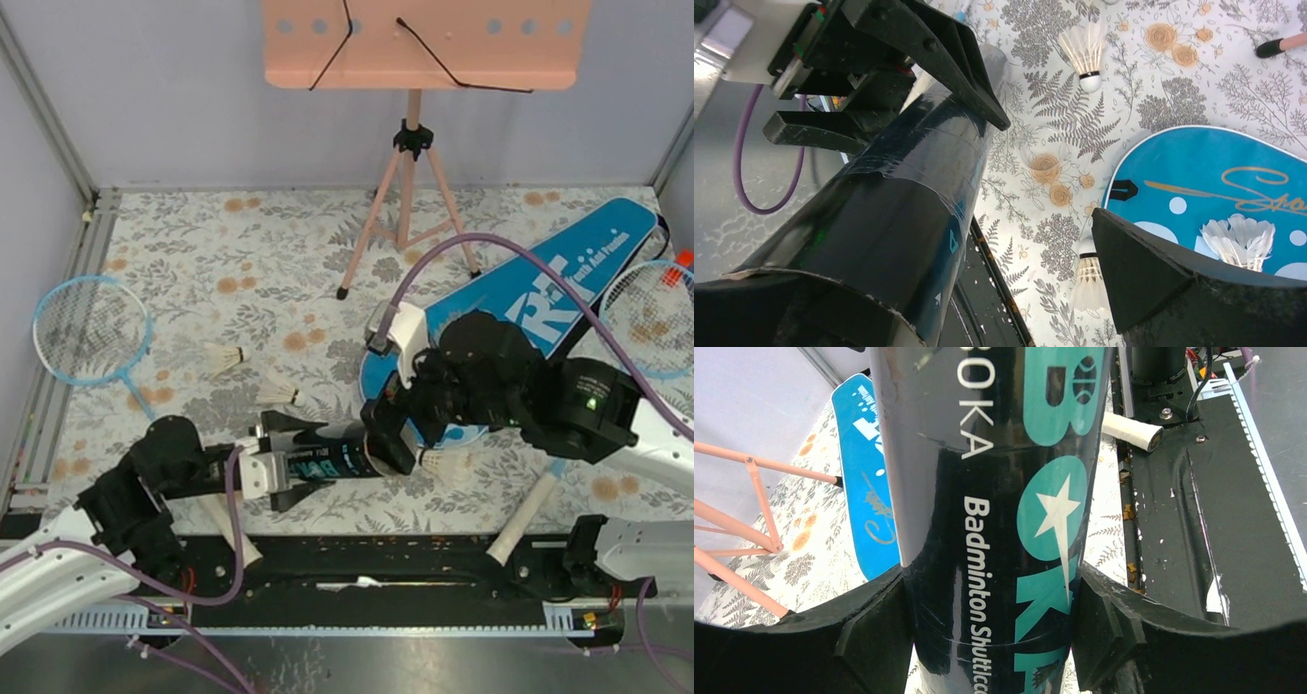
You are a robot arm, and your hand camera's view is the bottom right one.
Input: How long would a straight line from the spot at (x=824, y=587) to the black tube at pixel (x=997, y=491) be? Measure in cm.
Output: 47.4cm
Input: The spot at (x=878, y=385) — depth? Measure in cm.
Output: 7.4cm
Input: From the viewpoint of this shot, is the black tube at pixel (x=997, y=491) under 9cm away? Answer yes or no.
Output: yes
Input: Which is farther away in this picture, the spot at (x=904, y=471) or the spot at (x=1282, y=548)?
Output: the spot at (x=1282, y=548)
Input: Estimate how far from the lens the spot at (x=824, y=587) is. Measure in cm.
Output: 45.5cm
